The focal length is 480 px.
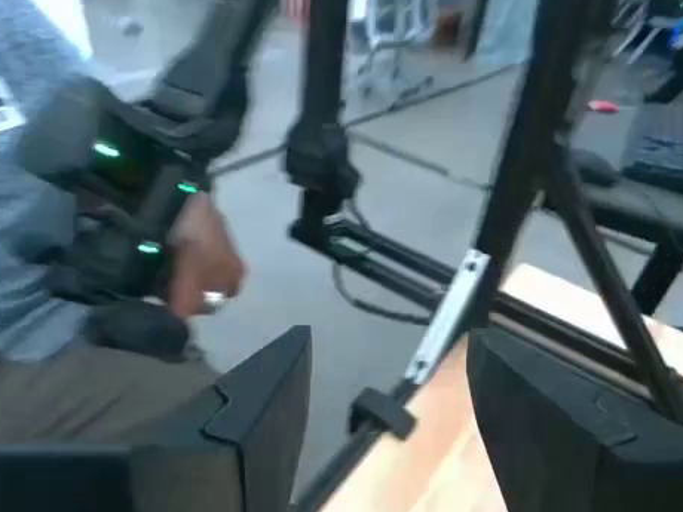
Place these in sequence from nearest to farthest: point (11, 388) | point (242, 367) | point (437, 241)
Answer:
point (242, 367), point (11, 388), point (437, 241)

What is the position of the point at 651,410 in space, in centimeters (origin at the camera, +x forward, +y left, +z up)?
(47.0, -31.2, -15.6)

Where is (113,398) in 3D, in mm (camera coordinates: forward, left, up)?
(648, 304, -191)

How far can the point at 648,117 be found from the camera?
1.042 metres

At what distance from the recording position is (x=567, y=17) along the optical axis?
0.379m

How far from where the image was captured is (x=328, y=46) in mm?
560

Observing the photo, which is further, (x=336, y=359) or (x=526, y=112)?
(x=336, y=359)

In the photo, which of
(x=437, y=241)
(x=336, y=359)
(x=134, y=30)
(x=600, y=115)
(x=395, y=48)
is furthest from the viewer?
(x=395, y=48)

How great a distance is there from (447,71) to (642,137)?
4038 mm

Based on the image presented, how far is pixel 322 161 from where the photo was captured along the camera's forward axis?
601mm

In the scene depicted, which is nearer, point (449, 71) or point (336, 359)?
point (336, 359)

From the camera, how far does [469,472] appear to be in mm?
419

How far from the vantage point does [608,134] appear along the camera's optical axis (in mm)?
1000

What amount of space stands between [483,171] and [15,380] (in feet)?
8.859

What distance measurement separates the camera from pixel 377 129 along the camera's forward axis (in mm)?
3296

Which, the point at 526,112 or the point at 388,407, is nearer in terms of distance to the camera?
the point at 526,112

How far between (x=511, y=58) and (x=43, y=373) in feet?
18.508

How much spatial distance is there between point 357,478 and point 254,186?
6.926ft

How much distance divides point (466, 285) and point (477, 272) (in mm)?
18

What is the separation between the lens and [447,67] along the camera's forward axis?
4786 millimetres

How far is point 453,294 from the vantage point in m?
0.510

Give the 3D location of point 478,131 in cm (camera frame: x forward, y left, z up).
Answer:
(345.0, -99.2, 89.7)

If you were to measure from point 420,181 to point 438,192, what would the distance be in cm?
13.8
